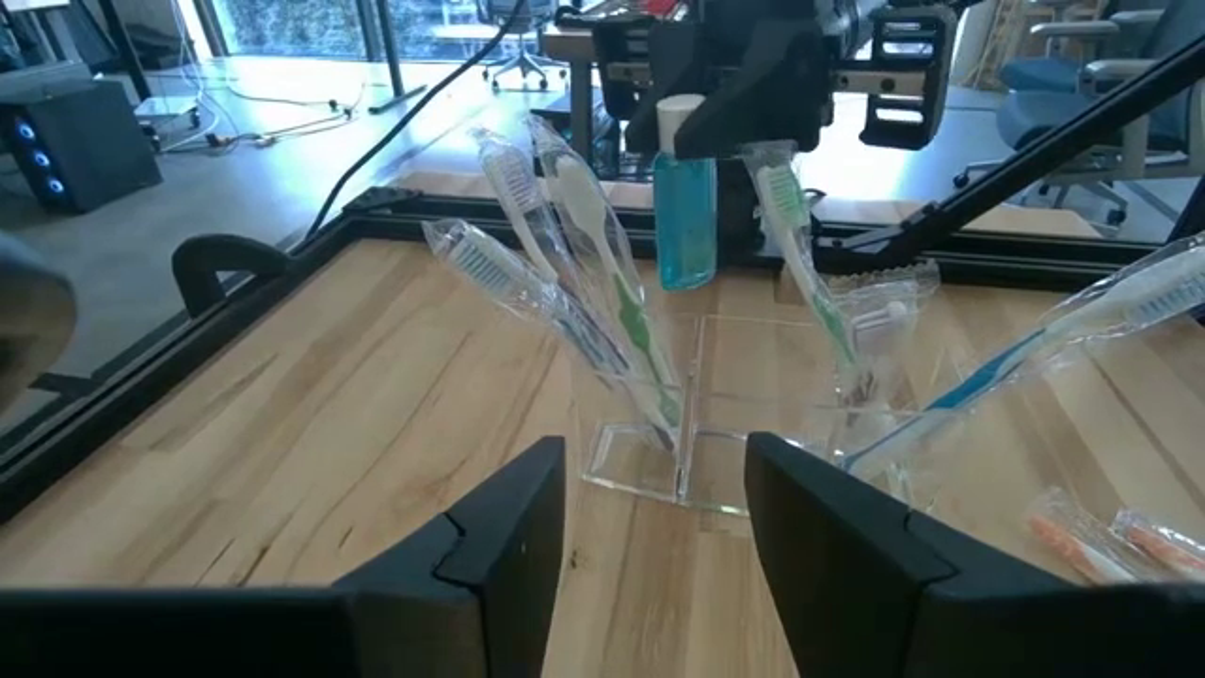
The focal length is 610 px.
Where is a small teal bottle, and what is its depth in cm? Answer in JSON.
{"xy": [684, 177], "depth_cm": 27.7}
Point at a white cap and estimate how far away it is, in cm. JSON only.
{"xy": [674, 106], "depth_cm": 26.4}
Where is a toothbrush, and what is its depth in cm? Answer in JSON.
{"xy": [1156, 290], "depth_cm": 21.8}
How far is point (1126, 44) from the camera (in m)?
2.026
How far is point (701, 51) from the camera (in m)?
0.294
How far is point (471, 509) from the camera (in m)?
0.075
